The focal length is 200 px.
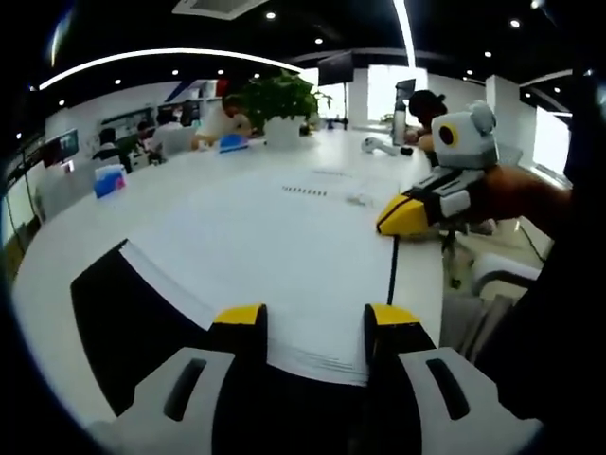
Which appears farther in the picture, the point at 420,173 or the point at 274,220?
the point at 420,173

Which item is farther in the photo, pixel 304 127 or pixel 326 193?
pixel 304 127

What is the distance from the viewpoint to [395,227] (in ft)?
0.60

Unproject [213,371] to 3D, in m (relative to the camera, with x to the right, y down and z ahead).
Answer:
(-0.033, 0.049, 0.047)

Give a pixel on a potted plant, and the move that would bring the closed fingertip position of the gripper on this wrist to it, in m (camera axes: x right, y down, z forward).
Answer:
[279, 100], offset (-0.113, -0.480, 0.484)

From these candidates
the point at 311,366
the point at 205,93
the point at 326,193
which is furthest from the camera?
the point at 205,93

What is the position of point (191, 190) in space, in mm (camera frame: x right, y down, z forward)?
(-239, -63, 343)

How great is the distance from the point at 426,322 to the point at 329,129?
1.91 metres

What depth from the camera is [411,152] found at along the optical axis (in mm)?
656

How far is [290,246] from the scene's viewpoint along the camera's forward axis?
7.18 inches

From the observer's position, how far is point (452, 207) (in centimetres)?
15.8

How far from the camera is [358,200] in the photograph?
268 millimetres

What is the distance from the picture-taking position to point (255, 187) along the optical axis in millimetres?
330

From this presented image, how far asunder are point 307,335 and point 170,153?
2.41 metres

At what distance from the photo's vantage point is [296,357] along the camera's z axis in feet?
0.30

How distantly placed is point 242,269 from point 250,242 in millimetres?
39

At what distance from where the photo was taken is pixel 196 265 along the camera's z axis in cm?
15.7

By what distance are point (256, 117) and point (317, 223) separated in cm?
61.1
